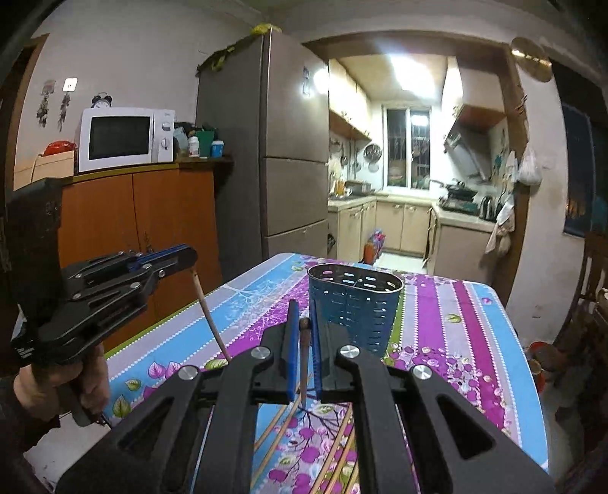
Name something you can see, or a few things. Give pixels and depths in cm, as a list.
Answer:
- utensil holder [355,304]: 33.2 cm
- white microwave [127,139]: 61.1 cm
- table [475,323]: 41.4 cm

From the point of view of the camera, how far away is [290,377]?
7.1cm

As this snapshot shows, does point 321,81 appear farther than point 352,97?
No

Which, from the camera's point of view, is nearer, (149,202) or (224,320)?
(224,320)

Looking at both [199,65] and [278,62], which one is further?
[199,65]

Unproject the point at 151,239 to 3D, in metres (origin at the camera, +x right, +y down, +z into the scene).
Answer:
(-0.601, -0.046, 0.770)

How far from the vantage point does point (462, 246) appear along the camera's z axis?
1415 mm

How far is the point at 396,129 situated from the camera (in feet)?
10.10

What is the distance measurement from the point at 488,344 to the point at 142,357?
2.240 feet

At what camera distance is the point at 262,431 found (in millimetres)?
230

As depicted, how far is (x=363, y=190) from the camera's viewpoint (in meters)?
2.99

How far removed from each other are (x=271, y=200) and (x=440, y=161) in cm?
302.8

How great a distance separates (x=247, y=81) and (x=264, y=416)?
1.22 metres

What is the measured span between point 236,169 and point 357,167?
9.168 feet

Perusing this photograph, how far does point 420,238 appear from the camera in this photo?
9.420ft

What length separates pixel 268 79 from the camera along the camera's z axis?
80.7 centimetres

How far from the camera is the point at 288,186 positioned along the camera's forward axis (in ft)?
3.54

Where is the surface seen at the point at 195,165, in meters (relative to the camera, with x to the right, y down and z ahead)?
(-0.480, -0.375, 0.890)
